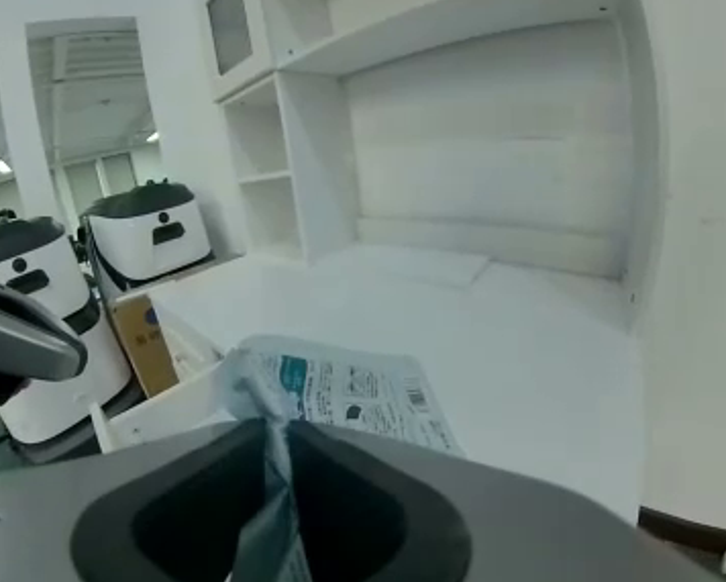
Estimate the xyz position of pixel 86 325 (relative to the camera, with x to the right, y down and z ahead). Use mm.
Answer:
(-1093, 166, 921)

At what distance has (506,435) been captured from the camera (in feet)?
1.01

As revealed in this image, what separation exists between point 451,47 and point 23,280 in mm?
1494

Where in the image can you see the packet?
(335, 395)

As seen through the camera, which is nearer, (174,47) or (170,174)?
(174,47)

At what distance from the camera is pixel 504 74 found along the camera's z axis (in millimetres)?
575

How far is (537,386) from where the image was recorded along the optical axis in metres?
0.37

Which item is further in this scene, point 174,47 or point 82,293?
point 174,47

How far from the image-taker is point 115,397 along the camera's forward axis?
3.514 ft

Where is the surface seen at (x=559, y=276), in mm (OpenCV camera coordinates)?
(421, -25, 642)

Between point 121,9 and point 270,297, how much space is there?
96.22 inches

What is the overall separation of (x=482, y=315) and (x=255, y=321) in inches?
15.68

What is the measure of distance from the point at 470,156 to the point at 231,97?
66.2cm

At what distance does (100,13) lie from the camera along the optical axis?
3.555ft

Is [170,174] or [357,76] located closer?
[357,76]

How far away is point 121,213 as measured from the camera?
3.405 ft

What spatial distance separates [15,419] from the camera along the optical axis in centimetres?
67.0

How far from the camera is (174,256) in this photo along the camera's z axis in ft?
4.14
